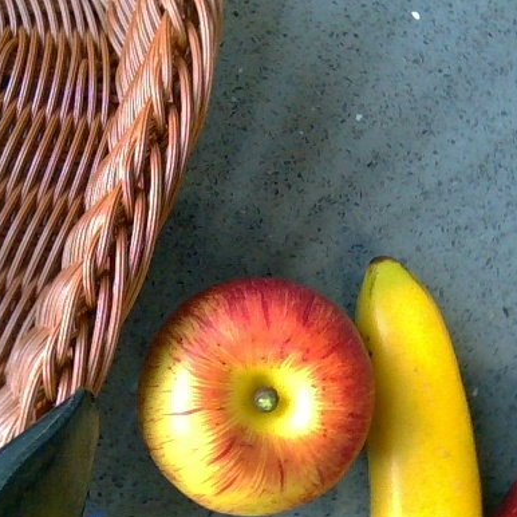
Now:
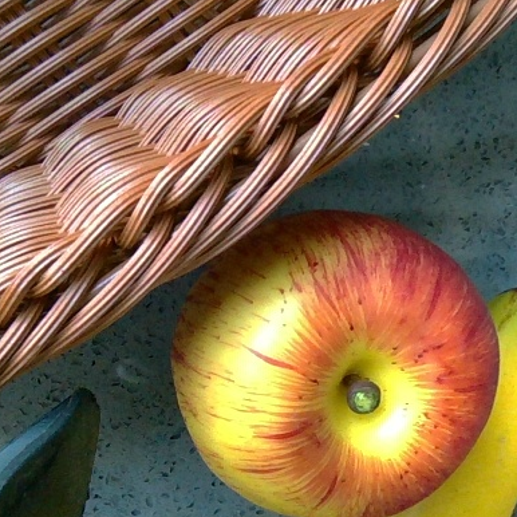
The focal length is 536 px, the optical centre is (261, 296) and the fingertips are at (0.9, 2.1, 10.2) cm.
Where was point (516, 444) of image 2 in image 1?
[429, 365]
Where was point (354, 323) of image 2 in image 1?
[223, 359]
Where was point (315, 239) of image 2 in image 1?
[176, 324]
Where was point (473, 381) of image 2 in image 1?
[328, 346]
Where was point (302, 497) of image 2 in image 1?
[266, 487]
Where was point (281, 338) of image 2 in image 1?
[185, 395]
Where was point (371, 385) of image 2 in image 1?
[266, 389]
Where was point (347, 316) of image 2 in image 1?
[216, 358]
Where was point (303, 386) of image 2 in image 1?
[214, 415]
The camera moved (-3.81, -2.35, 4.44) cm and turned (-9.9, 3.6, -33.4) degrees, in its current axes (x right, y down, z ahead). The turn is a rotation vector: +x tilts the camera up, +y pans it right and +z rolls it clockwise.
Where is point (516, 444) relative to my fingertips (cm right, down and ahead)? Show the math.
In image 1: (429, 365)
Lens distortion: small
Without the rotation = (429, 365) rotated by (9.9, -3.6, 33.4) degrees = (354, 345)
Parallax in x = 354 - 516 = -162 px
Pixels from centre = 354 - 261 = 93 px
Depth = (focal length * move right - pixels from centre * move ahead) / parallax = (536 * (-3.81) - 93 * 4.44) / (-162) = (-2042.16 - 412.92) / (-162) = -2455.08 / (-162) = 15.2 cm
Right of the camera = (x - centre x) * depth / focal length = (516 - 261) * 15.2 / 536 = 7.2 cm
Down from the camera = (y - centre y) * depth / focal length = (444 - 296) * 15.2 / 536 = 4.2 cm
Offset = (right, down, depth) - fingertips = (7.2, 4.2, 15.2) - (0.9, 2.1, 10.2) = (6.3, 2.1, 5.0) cm
If I closed now, would that point be between the fingertips? no
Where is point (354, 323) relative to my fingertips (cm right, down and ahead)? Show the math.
In image 1: (223, 359)
Lens distortion: small
Without the rotation = (223, 359) rotated by (9.9, -3.6, 33.4) degrees = (189, 230)
Parallax in x = 189 - 354 = -165 px
Pixels from centre = 189 - 261 = -72 px
Depth = (focal length * move right - pixels from centre * move ahead) / parallax = (536 * (-3.81) - (-72) * 4.44) / (-165) = (-2042.16 - (-319.68)) / (-165) = -1722.48 / (-165) = 10.4 cm
Right of the camera = (x - centre x) * depth / focal length = (354 - 261) * 10.4 / 536 = 1.8 cm
Down from the camera = (y - centre y) * depth / focal length = (323 - 296) * 10.4 / 536 = 0.5 cm
Offset = (right, down, depth) - fingertips = (1.8, 0.5, 10.4) - (0.9, 2.1, 10.2) = (0.9, -1.6, 0.2) cm
If I closed now, would that point be between the fingertips? maybe
